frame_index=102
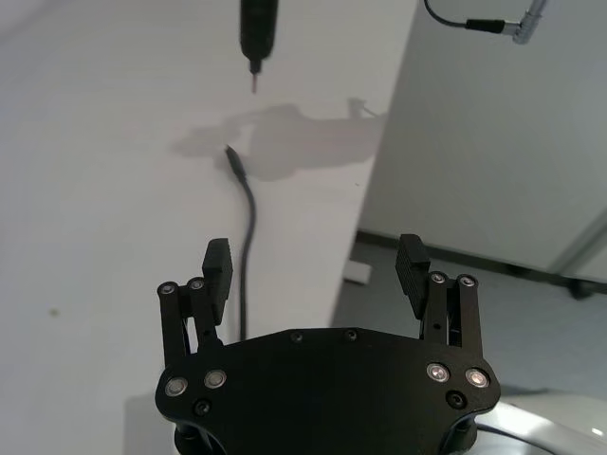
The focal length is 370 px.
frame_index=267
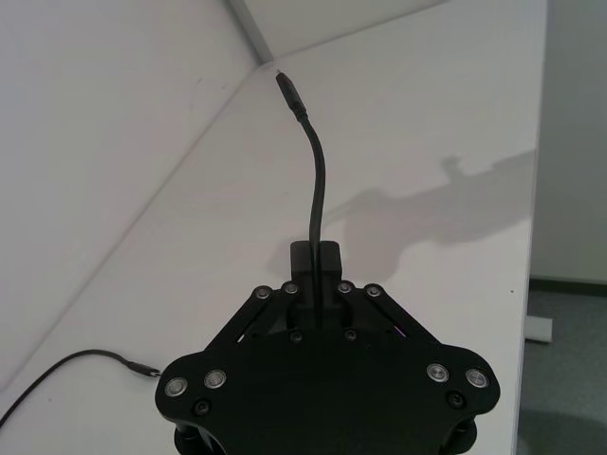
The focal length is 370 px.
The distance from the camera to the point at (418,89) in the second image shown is 480 mm.
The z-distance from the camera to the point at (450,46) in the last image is 518 mm.
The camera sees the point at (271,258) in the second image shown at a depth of 393 mm.
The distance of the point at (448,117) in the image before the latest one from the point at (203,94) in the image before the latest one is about 539 mm.
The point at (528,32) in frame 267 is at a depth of 460 mm.
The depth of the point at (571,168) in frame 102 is 786 mm.
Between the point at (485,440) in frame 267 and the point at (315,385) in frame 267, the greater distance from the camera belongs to the point at (485,440) in frame 267.
